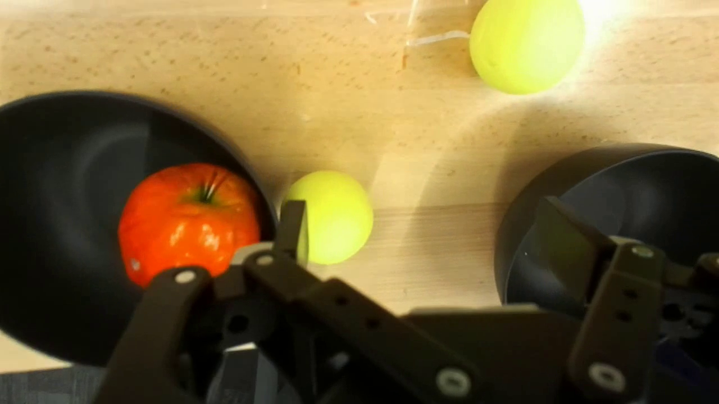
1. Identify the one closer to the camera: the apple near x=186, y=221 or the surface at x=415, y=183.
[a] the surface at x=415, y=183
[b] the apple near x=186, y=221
[b]
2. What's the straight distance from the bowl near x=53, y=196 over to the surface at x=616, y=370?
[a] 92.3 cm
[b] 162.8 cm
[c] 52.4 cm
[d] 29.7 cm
[d]
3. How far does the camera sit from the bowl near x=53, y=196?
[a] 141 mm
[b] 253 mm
[b]
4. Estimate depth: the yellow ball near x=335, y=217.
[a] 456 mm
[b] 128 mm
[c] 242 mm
[c]
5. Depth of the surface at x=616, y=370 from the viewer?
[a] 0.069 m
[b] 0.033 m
[a]
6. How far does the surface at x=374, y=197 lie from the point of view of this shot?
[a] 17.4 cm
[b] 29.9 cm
[b]
